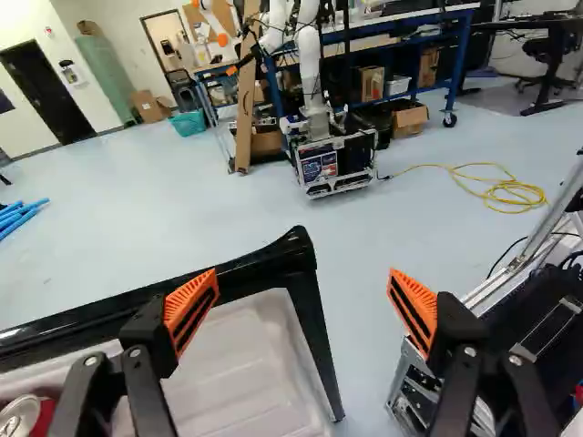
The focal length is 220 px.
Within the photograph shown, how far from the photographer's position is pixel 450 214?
1341mm

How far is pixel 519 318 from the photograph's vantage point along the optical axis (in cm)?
36.0

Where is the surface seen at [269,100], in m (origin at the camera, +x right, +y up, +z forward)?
(-0.371, 1.484, 2.555)

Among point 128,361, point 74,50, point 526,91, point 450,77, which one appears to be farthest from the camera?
point 74,50

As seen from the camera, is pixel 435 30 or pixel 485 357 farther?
pixel 435 30

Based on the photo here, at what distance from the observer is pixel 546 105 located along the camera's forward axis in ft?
7.302

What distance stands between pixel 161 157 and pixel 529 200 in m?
3.899

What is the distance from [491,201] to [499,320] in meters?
1.368

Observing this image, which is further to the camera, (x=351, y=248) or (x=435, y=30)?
(x=435, y=30)

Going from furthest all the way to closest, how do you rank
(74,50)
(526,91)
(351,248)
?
(74,50)
(526,91)
(351,248)

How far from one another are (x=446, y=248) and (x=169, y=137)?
4.546 metres

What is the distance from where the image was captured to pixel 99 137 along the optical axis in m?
5.000

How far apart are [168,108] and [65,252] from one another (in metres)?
4.900

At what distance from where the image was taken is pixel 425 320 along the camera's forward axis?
0.125m

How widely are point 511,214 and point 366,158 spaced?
91.3cm

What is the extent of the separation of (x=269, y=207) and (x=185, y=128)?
9.513 ft

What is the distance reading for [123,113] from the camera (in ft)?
16.894

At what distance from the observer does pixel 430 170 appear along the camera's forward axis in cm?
173.8

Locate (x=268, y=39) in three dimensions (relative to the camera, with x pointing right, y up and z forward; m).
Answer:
(-0.171, 0.988, 1.138)

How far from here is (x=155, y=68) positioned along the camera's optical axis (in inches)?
210.89

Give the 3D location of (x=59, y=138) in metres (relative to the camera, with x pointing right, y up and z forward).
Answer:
(-5.828, 2.120, 5.071)

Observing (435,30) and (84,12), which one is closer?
(435,30)

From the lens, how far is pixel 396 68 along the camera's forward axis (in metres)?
2.197
